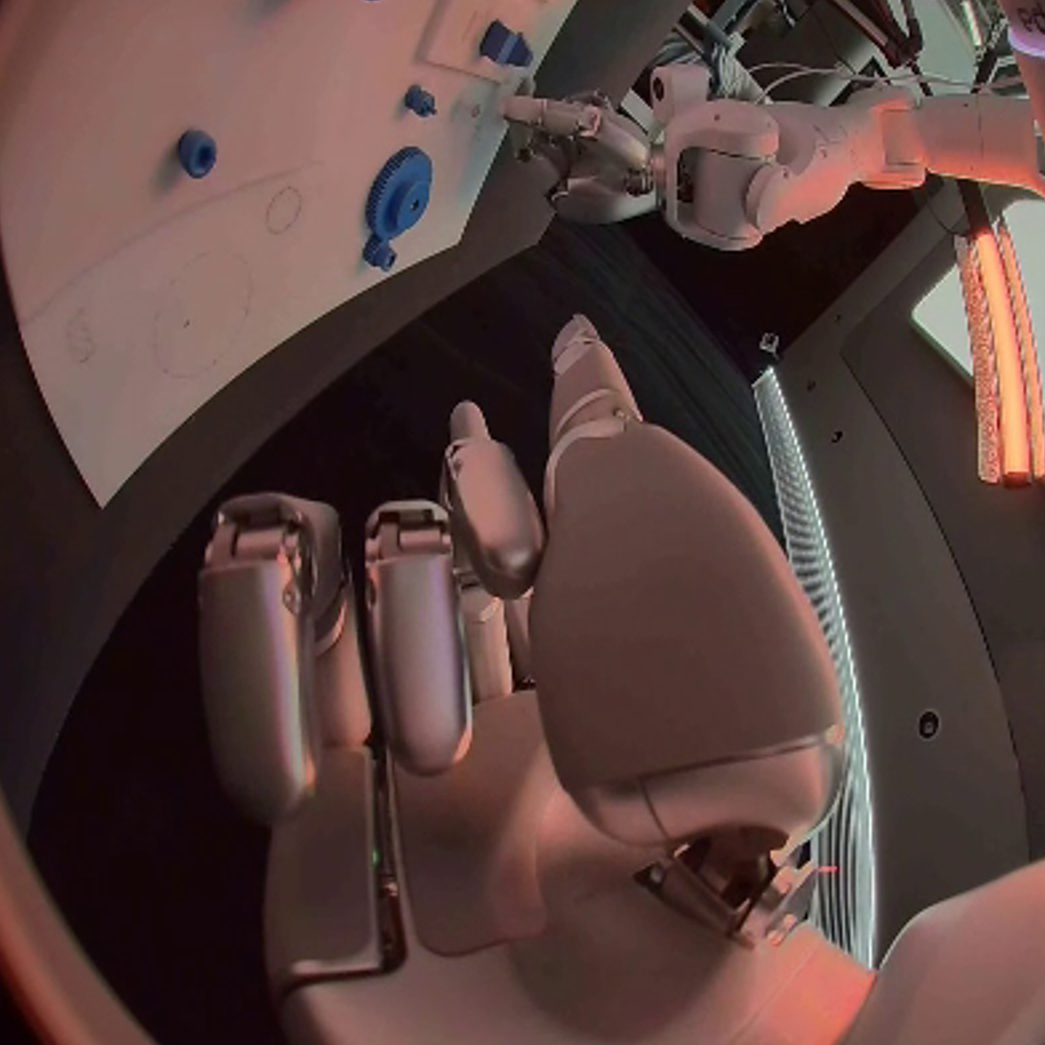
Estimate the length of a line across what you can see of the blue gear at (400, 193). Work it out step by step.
Real span ≈ 7.8 cm
Edge pixels: (368, 259), (423, 149)
Span in the image = sqrt((423 - 368)^2 + (259 - 149)^2) = 123 px
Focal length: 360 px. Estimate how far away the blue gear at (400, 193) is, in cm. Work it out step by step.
Distance = focal length * real span / span in the image = 360 * 7.8 / 123 = 22.8 cm
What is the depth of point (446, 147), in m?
0.243
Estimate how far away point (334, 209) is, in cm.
17.9
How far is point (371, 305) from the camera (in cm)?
30.2
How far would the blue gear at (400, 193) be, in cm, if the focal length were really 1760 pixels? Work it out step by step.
Distance = focal length * real span / span in the image = 1760 * 7.8 / 123 = 111.6 cm
